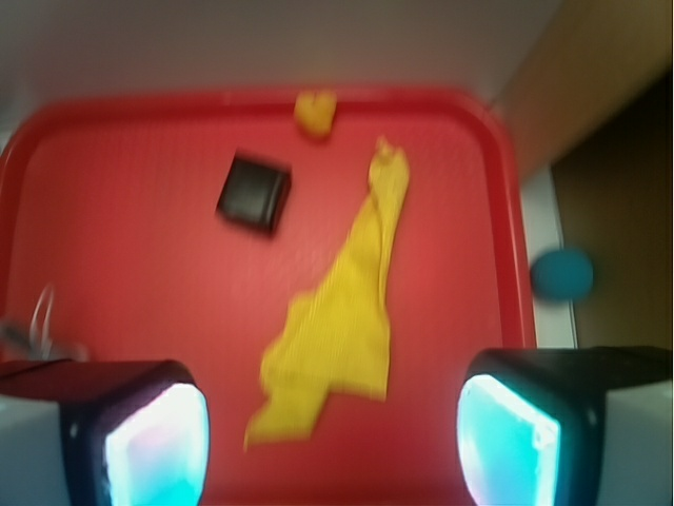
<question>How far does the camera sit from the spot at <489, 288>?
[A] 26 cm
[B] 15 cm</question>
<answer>A</answer>
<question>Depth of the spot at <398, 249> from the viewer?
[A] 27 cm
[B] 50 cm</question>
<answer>A</answer>
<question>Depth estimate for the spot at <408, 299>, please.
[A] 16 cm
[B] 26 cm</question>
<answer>B</answer>
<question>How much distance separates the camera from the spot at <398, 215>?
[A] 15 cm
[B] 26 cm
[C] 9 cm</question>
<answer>B</answer>
